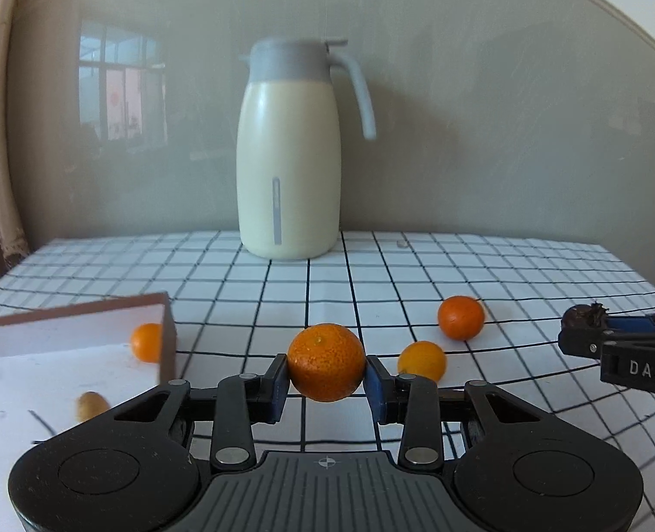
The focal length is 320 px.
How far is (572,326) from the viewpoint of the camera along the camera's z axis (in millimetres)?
166

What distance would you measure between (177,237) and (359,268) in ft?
0.962

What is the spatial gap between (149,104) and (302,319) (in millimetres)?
429

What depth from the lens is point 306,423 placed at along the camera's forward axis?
194 millimetres

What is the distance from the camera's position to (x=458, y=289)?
35.3 centimetres

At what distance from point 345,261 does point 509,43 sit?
469 mm

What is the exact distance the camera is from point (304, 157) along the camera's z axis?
351 millimetres

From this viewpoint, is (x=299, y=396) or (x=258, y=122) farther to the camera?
(x=258, y=122)

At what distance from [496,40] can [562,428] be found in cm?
57.3

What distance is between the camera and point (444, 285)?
0.363 metres

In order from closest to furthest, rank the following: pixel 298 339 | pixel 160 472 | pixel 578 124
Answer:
pixel 160 472 < pixel 298 339 < pixel 578 124

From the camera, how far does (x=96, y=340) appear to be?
23.0 centimetres

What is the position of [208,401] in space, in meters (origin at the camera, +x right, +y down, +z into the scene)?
(-0.036, 0.041, 0.087)

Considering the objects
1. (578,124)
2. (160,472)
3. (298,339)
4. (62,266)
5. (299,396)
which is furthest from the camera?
(578,124)

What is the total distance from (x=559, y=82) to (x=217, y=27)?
0.589m

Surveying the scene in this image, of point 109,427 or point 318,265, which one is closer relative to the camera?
point 109,427

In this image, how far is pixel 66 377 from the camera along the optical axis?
0.194 m

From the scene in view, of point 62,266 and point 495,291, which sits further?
point 62,266

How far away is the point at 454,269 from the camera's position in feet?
1.311

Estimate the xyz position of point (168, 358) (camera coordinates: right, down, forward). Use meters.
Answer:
(-0.114, 0.065, 0.205)

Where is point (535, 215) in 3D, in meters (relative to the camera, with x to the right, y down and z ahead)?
(0.392, -0.101, 0.517)

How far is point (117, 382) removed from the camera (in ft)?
0.668

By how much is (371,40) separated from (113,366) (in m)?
0.518
